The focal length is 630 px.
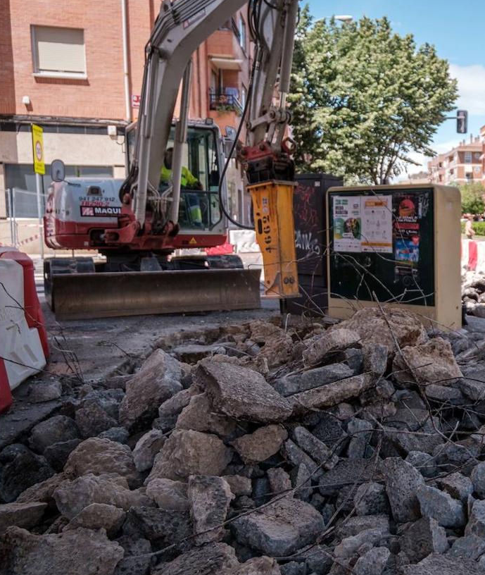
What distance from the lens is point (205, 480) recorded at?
2.90 m

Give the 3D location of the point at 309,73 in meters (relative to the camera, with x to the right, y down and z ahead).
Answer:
(3.43, -10.97, 32.63)

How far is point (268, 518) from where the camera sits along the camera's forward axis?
9.19 ft

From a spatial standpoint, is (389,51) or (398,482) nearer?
(398,482)

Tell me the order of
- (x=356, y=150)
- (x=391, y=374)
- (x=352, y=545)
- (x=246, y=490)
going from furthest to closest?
(x=356, y=150), (x=391, y=374), (x=246, y=490), (x=352, y=545)

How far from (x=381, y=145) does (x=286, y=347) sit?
3134 cm

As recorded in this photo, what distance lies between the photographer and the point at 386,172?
118 ft

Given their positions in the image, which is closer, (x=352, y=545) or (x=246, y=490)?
(x=352, y=545)

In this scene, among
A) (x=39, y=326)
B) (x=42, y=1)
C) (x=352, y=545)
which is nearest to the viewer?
(x=352, y=545)

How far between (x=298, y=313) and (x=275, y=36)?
3545 mm

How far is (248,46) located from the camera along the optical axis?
112 ft

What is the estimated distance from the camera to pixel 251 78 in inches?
308

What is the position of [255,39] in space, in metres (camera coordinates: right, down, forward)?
(0.15, -2.95, 7.57)

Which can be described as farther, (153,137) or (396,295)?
(153,137)

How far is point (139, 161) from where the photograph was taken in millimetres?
9253

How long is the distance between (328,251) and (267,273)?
33.7 inches

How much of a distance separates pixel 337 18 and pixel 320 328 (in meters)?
30.3

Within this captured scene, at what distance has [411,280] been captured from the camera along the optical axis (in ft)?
23.4

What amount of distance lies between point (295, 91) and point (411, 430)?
3094cm

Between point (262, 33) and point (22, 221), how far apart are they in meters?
17.9

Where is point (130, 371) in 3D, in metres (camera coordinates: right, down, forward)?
(-1.07, 0.81, 6.08)

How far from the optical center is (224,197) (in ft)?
35.2

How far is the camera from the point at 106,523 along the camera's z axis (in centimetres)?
271
